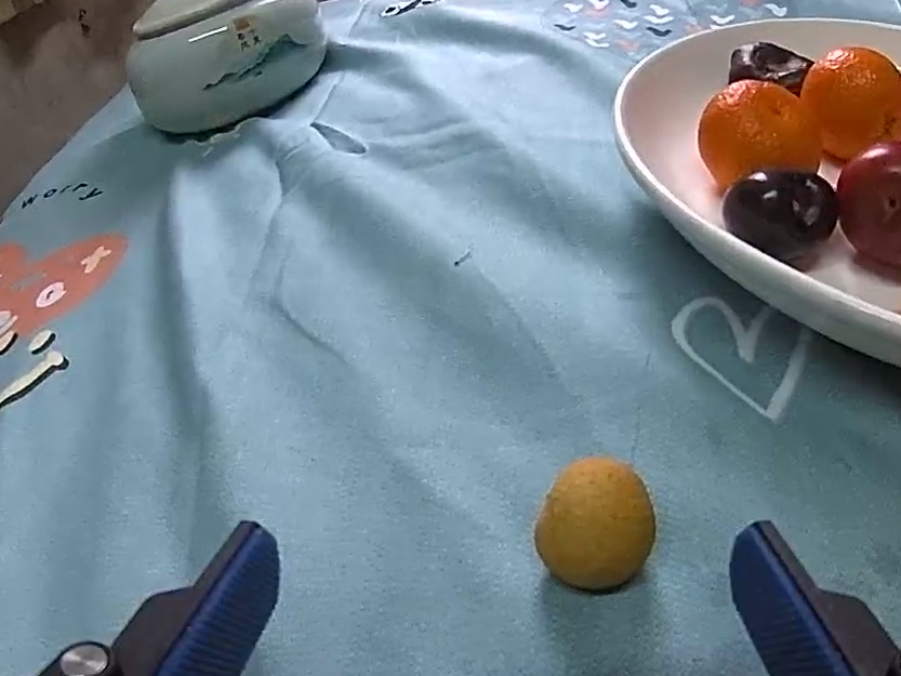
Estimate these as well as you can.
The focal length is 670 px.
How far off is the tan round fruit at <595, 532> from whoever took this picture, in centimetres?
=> 12.9 centimetres.
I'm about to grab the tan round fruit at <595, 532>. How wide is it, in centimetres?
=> Maybe 2.5 centimetres.
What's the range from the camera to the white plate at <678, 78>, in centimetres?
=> Roughly 26.4 centimetres from the viewpoint.
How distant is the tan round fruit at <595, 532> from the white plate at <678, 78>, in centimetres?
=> Looks like 21.2 centimetres.
